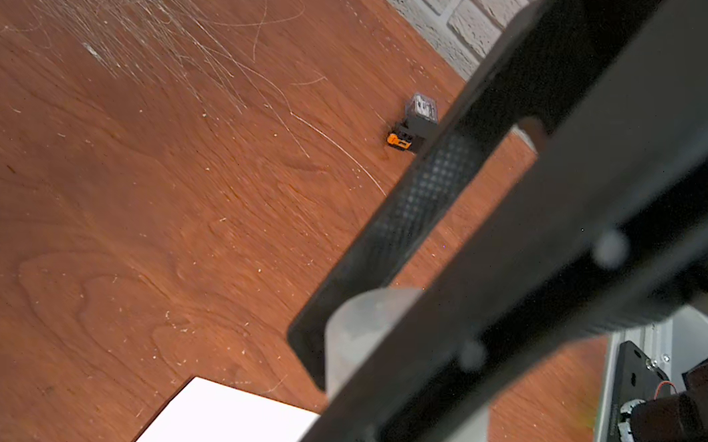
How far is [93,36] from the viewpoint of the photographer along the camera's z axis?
0.361 metres

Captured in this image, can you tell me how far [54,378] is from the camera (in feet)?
0.817

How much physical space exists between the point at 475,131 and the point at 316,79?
15.17 inches

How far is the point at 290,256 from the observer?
34.1 cm

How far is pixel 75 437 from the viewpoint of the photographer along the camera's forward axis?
240 millimetres

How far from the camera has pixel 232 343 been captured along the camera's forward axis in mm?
293

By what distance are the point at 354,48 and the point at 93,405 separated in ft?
1.276

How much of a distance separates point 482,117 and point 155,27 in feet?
1.244

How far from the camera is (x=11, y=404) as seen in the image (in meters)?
0.237

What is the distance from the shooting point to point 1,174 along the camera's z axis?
287mm

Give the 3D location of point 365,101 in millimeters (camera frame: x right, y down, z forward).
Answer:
(14, -113, 466)

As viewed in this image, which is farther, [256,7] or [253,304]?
[256,7]

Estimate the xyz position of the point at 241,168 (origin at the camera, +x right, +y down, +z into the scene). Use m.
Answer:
(-0.084, -0.036, 0.360)

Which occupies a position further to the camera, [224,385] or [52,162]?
[52,162]

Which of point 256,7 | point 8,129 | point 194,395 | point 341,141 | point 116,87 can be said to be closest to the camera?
point 194,395

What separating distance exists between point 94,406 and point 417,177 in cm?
24.1

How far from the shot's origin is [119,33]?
0.373 metres

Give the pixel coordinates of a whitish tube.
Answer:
(372, 332)
